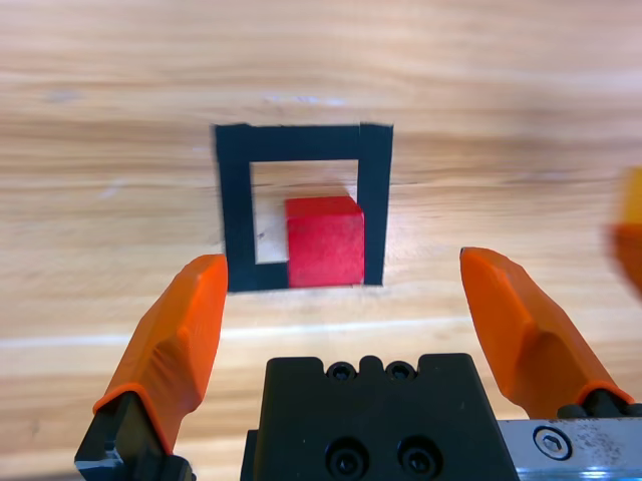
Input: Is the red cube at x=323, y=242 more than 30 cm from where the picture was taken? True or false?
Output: False
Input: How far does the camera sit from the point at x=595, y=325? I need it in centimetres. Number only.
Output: 29.4
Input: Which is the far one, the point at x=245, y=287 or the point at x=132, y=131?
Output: point at x=245, y=287
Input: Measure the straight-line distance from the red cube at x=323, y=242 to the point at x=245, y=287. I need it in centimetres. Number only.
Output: 7.8
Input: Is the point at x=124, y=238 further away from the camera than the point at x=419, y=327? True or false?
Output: False
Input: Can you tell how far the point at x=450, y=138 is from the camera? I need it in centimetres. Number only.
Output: 23.5
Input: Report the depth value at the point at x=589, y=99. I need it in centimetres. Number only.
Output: 23.6
